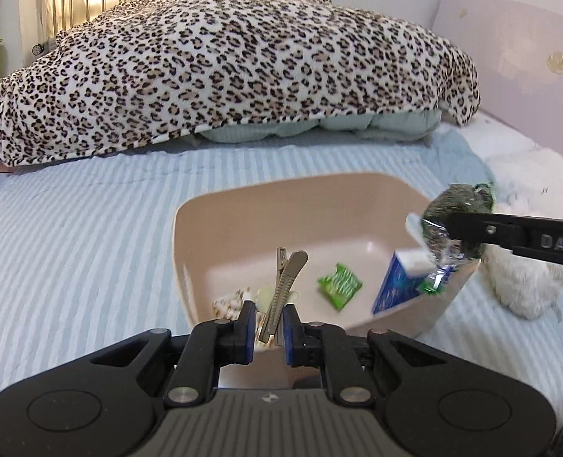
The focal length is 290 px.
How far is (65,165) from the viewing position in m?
0.562

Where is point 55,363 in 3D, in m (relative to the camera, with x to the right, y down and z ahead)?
(-0.253, 0.150, 0.229)

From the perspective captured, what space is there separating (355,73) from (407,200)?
39.6 centimetres

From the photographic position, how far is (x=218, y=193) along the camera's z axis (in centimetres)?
32.1

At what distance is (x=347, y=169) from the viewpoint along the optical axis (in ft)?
2.015

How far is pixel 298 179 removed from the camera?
356 mm

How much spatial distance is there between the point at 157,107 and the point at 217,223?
1.269 feet

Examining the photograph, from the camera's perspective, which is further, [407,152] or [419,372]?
[407,152]

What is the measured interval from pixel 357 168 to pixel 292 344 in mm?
573

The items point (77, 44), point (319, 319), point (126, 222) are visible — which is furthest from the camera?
point (77, 44)

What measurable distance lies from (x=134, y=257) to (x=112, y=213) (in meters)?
0.128

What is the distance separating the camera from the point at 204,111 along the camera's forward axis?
1.936 feet

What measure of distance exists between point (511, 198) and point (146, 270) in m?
0.785

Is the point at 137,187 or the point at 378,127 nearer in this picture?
the point at 137,187

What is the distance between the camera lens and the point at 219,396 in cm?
5.8

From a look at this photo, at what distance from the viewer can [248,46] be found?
532mm

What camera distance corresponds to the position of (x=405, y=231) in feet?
1.250

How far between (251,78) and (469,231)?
0.551m

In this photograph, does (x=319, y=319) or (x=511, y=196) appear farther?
(x=511, y=196)

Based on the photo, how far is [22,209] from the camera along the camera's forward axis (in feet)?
1.393

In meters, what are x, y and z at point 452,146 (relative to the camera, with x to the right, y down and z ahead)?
(0.481, -0.232, 0.700)

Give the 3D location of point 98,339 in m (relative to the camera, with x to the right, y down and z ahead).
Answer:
(-0.206, 0.124, 0.267)

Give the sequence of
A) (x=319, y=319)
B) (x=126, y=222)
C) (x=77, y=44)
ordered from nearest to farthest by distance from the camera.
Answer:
(x=319, y=319), (x=126, y=222), (x=77, y=44)
